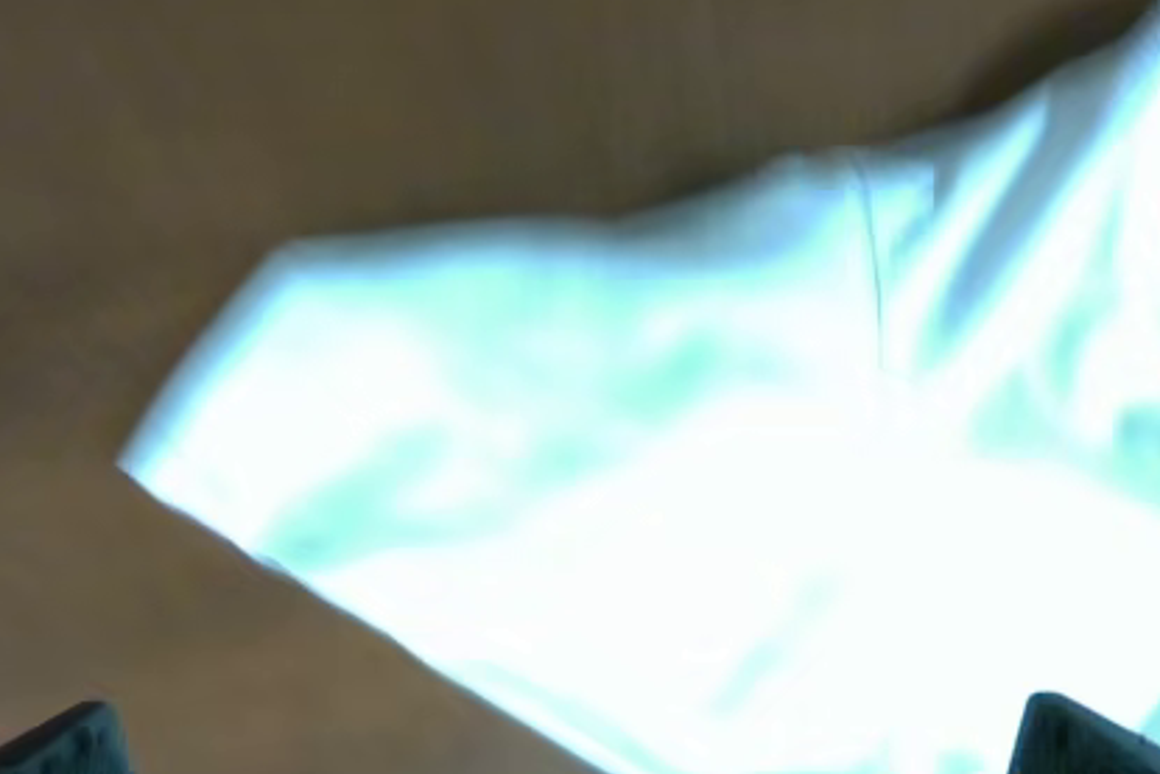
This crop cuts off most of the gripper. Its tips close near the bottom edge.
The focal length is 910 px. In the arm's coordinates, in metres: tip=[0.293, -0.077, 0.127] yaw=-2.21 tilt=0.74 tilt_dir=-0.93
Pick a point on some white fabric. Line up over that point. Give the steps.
White fabric: at (820, 456)
Going straight down, the gripper lands at: (431, 690)
Error right in the image ~ 0.106 m
Error up in the image ~ 0.065 m
Image right, in the arm's axes = (cos(yaw), sin(yaw)) = (cos(-2.21), sin(-2.21)) = (-0.597, -0.803)
Image up, in the arm's axes = (-sin(yaw), cos(yaw)) = (0.803, -0.597)
Move = error right * image right + error up * image up = 0.106 * (-0.597, -0.803) + 0.065 * (0.803, -0.597) = (-0.011, -0.124) m
New position = tip + move = (0.293, -0.077) + (-0.011, -0.124) = (0.282, -0.201) m
Length of the move = sqrt((-0.011)**2 + (-0.124)**2) = 0.124 m
Lined up already (within 0.02 m)? 0.124 >= 0.02, so no
